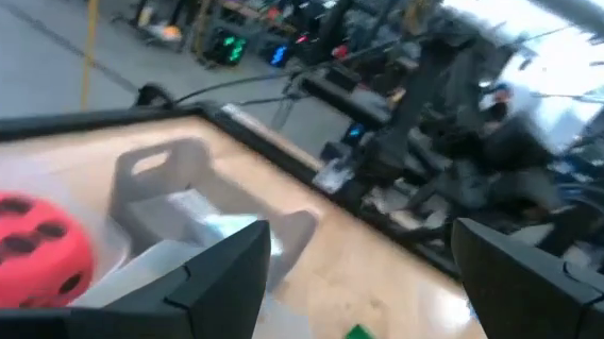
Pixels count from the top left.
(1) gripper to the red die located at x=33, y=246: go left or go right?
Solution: Relative to the end effector, the red die located at x=33, y=246 falls on the left.
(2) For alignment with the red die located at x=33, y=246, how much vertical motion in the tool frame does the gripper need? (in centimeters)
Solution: Seen from the wrist camera, the red die located at x=33, y=246 sits off the gripper axis vertically, at 5.6cm down.
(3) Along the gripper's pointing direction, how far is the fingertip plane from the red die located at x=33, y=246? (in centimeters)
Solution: Counting only the direction the gripper points, the red die located at x=33, y=246 is ahead of the jaw tips by 7.8cm.
